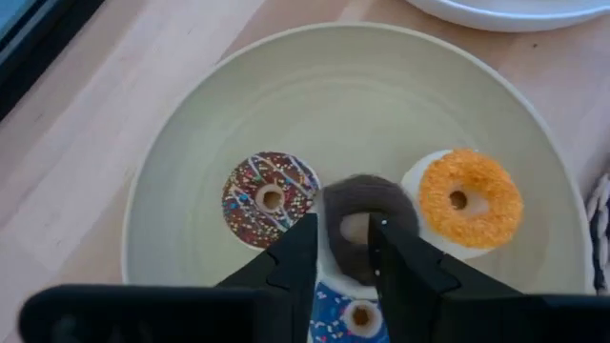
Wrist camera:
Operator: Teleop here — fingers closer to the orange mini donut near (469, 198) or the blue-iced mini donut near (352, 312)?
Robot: blue-iced mini donut
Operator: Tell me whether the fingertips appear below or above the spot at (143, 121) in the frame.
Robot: below
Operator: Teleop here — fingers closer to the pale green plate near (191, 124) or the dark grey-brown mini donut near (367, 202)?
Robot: dark grey-brown mini donut
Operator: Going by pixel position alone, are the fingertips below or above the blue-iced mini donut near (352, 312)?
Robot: above
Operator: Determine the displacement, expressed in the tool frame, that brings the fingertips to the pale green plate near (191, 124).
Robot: 6.8 cm to the left, 2.7 cm up, 5.5 cm forward
